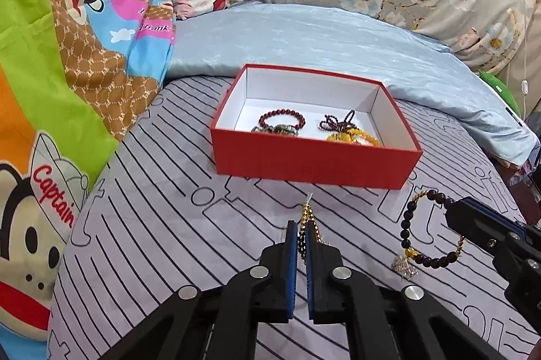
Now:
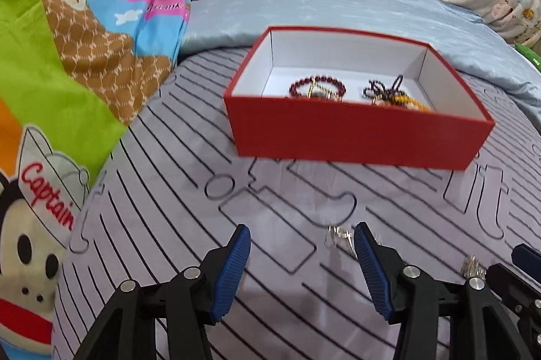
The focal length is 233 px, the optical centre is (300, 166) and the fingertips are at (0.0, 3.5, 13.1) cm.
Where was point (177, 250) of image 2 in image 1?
[171, 244]
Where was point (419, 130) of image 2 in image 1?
[359, 159]
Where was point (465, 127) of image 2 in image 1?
[398, 156]
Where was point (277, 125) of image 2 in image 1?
[248, 152]
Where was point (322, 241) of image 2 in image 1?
[279, 239]
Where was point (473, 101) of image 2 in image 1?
[409, 134]
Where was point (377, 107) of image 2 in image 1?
[326, 142]
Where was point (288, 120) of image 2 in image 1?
[256, 149]
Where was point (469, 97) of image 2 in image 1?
[407, 131]
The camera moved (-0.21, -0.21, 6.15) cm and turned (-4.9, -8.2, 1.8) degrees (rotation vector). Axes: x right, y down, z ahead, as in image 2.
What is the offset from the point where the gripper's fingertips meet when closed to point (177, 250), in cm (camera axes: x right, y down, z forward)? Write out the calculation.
Match in image 1: (171, 244)
Lens distortion: too large to triangulate
Estimated depth: about 14.6 cm
Right of the camera: about -9.1 cm
Down from the camera: about 6.2 cm
From the fingertips = (right, down, depth) - fingertips = (-9.1, 6.2, 14.6) - (0.0, 3.5, 13.1) = (-9.1, 2.7, 1.5) cm
Would the fingertips close on that exact spot? no
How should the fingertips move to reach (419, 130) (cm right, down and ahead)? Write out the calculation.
Match in image 1: (359, 159)
Lens distortion: too large to triangulate
Estimated depth: about 16.2 cm
Right of the camera: about 9.2 cm
Down from the camera: about -2.8 cm
From the fingertips = (right, down, depth) - fingertips = (9.2, -2.8, 16.2) - (0.0, 3.5, 13.1) = (9.2, -6.3, 3.1) cm
Would the fingertips close on that exact spot? no
